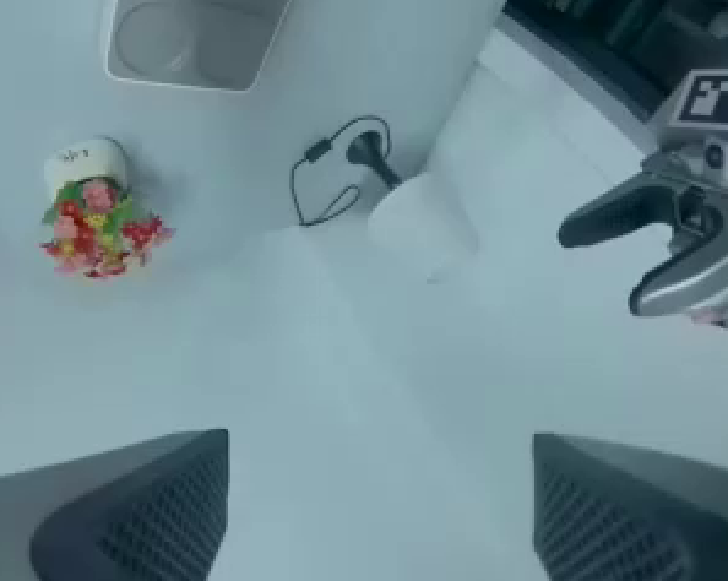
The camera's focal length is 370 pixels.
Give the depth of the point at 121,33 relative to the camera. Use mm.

302 millimeters

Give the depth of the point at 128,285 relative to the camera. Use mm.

987 millimeters

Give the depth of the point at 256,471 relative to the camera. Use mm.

862 millimeters

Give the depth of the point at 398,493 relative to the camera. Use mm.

939 millimeters

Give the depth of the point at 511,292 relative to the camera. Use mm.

965 millimeters

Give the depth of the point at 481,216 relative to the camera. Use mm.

959 millimeters

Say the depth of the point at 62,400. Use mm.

774 millimeters

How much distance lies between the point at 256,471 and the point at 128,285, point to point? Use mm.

640 millimeters

